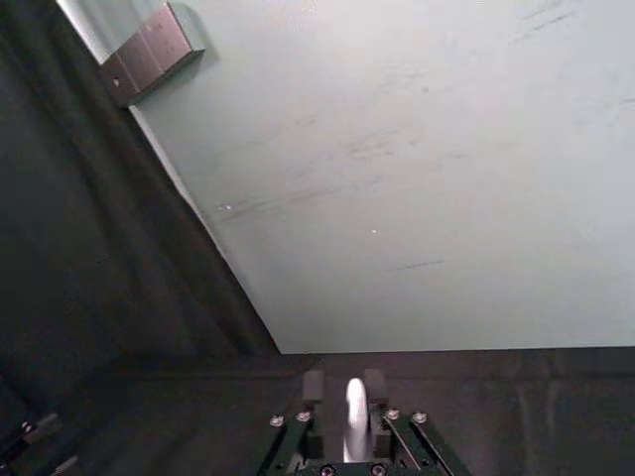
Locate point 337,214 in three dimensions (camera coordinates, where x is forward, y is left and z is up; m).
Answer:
(0.789, -0.042, 0.048)

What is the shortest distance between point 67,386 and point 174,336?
0.776 feet

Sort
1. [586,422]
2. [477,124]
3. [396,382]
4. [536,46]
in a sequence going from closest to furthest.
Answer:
1. [586,422]
2. [396,382]
3. [536,46]
4. [477,124]

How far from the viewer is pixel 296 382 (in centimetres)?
50.3

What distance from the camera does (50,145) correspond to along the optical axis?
31.60 inches

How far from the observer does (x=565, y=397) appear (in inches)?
12.96

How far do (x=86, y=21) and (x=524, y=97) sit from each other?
86.0 centimetres

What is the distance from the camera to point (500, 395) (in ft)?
1.177

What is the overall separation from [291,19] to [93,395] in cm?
78.6

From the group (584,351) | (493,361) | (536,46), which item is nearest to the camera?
(584,351)

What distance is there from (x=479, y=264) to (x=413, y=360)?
33.8 cm

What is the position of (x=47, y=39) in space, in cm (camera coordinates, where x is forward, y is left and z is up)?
(79.8, 55.6, 41.1)

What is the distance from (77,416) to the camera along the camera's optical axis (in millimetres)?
704

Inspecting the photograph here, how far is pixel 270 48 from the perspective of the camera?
67.9 cm

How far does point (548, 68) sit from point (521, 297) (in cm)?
38.9

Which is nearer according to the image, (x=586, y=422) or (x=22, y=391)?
(x=586, y=422)

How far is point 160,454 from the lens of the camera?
0.498m

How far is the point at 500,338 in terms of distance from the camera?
2.515ft

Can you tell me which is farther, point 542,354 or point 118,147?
point 118,147

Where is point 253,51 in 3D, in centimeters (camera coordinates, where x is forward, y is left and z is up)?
(69.5, 11.3, 33.6)

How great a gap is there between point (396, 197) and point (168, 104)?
52.9 centimetres

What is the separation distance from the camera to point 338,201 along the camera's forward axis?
77.4 centimetres

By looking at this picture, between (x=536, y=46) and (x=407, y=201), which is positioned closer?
(x=536, y=46)
